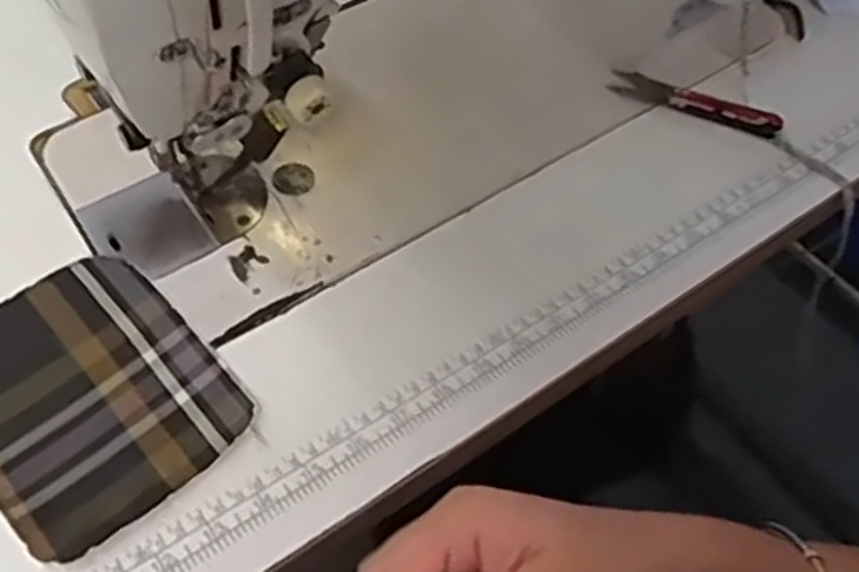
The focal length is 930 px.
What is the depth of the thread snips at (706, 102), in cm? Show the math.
Opposite edges: (618, 79), (783, 129)
Real size: about 11.3 cm
Size in the image = sqrt((783 - 618)^2 + (129 - 79)^2) = 172 px
Depth = focal length * real size / size in the image = 930 * 11.3 / 172 = 61.1 cm
